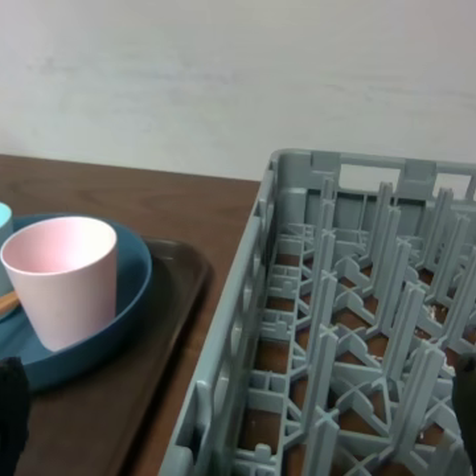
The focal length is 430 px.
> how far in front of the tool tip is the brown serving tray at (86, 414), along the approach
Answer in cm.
13.6 centimetres
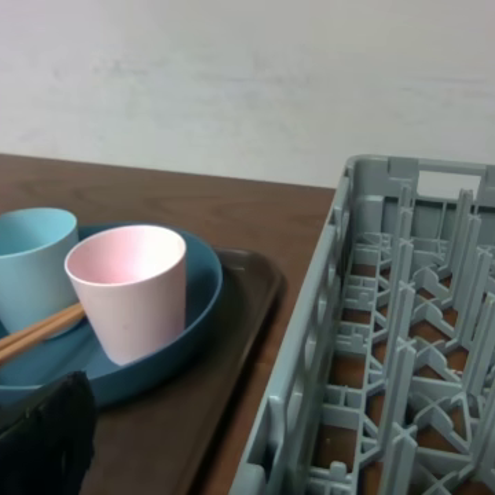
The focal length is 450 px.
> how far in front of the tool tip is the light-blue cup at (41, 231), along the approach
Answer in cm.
24.1 centimetres
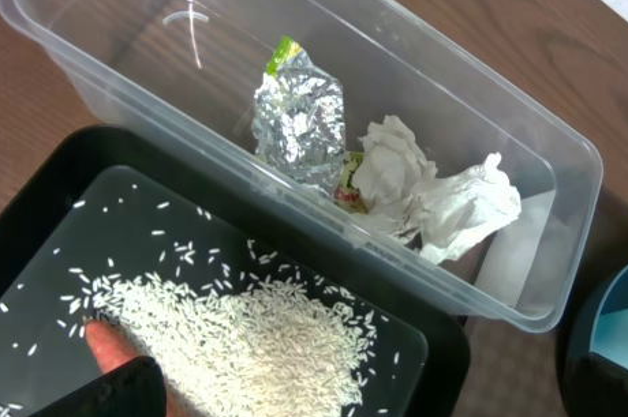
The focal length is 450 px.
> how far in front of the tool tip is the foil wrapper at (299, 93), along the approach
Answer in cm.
22.1 centimetres
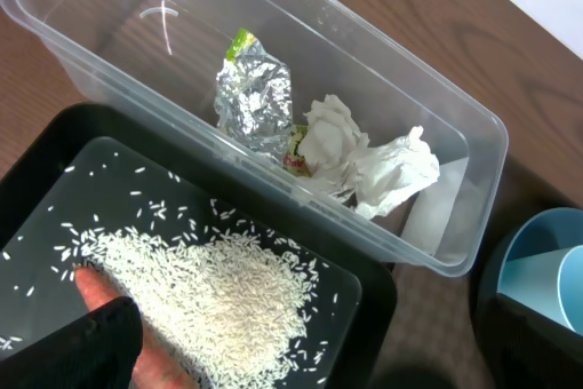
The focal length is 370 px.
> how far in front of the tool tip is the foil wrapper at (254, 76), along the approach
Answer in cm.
22.1 centimetres
